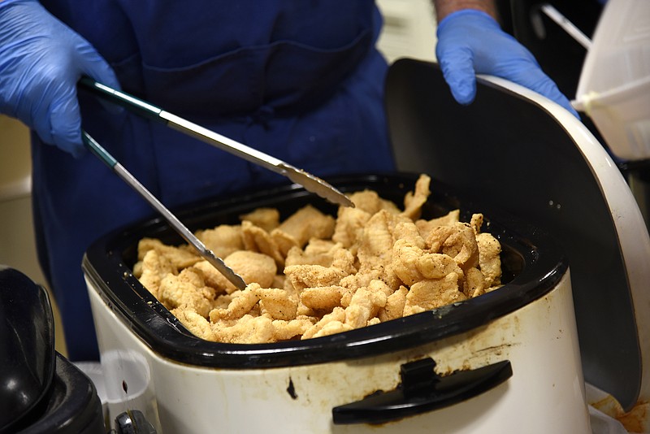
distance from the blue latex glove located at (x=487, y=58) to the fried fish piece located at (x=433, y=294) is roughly 0.363 m
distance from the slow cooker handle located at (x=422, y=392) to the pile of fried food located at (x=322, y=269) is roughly 0.191 m
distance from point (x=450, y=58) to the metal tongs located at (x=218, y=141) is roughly 0.271 m
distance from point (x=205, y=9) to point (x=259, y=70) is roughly 0.093 m
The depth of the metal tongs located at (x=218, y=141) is 1.085 m.
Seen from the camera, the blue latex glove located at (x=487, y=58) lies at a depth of 1.212 m.
